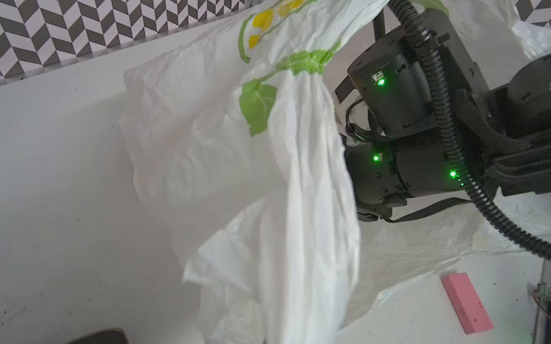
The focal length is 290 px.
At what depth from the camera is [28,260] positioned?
28.5 cm

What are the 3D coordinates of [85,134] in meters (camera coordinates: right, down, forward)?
(-0.246, -0.045, 0.380)

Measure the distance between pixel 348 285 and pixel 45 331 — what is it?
0.293 metres

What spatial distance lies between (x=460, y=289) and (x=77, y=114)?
0.530 meters

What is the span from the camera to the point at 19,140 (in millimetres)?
357

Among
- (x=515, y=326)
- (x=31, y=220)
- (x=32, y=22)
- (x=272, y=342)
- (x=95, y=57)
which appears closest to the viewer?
(x=272, y=342)

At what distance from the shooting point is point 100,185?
341mm

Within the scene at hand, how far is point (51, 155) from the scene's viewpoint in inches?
13.94

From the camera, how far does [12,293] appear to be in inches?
10.52

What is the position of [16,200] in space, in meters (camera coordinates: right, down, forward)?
(-0.278, 0.029, 0.316)

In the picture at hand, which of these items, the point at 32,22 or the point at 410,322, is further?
the point at 32,22

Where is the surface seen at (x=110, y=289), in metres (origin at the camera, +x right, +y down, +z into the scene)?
(-0.156, 0.105, 0.282)

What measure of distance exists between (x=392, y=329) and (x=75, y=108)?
18.61 inches

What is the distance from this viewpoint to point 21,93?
0.397 metres

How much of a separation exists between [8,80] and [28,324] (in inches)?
13.57

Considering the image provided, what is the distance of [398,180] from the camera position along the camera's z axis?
21.8cm

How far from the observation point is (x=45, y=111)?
15.23 inches

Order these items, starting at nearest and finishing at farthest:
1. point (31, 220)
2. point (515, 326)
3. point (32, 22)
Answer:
point (31, 220) < point (515, 326) < point (32, 22)

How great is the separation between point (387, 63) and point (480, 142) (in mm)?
71

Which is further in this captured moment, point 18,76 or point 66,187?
point 18,76

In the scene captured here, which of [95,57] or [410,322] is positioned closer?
[410,322]

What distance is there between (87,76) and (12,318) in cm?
31.8

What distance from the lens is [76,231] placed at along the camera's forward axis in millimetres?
306
